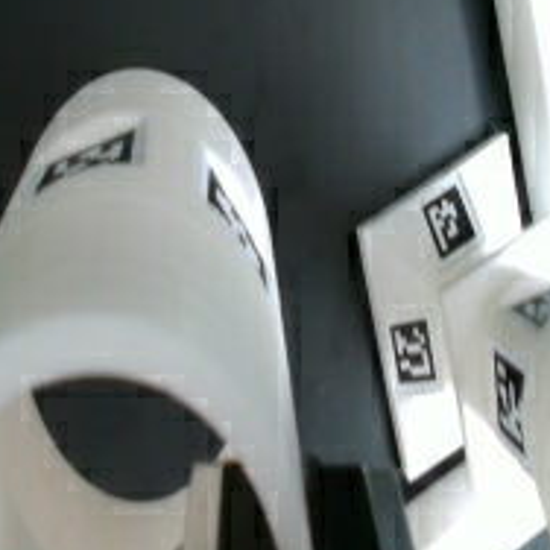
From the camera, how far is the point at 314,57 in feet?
0.821

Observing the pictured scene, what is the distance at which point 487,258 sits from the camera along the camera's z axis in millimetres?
209

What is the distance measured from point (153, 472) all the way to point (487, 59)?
0.228 meters

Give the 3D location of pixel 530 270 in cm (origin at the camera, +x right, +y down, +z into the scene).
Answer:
(11.1, -0.1, 20.6)

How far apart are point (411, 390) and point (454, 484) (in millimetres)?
43

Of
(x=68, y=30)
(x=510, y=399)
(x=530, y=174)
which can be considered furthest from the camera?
(x=530, y=174)

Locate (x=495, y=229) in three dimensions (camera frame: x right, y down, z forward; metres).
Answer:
(0.119, -0.014, 0.253)

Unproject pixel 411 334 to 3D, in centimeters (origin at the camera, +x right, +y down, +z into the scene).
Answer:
(7.3, 1.8, 25.3)

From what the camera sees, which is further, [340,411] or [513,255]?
[340,411]

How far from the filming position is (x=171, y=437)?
0.850 ft

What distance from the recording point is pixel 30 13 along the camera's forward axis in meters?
0.231

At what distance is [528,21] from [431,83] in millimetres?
48

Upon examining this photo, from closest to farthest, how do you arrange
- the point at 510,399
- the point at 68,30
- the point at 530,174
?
the point at 510,399 < the point at 68,30 < the point at 530,174

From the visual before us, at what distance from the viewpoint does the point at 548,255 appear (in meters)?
0.205

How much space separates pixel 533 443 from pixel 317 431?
12.3 cm

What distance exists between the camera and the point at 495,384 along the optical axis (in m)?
0.202

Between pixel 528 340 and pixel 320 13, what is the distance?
137mm

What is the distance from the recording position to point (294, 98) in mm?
251

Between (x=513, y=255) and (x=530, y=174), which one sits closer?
(x=513, y=255)

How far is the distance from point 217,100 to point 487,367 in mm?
150

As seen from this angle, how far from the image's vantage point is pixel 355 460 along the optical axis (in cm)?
27.4

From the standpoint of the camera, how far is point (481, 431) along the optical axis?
0.222 meters
